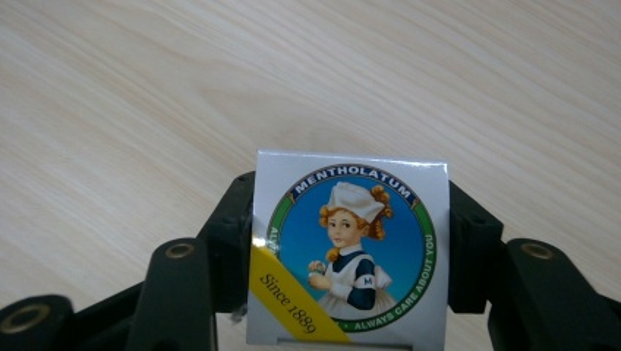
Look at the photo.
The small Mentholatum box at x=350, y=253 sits 0.076 metres from the camera.
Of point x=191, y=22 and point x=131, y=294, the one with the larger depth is point x=191, y=22.
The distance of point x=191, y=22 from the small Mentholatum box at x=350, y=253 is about 0.198 metres.
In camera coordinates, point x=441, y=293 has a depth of 0.075 metres.
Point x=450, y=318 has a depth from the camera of 0.183 metres.
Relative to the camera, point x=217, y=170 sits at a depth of 0.192 metres.
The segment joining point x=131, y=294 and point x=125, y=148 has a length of 0.151 metres.
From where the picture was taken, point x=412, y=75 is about 0.208 metres away.
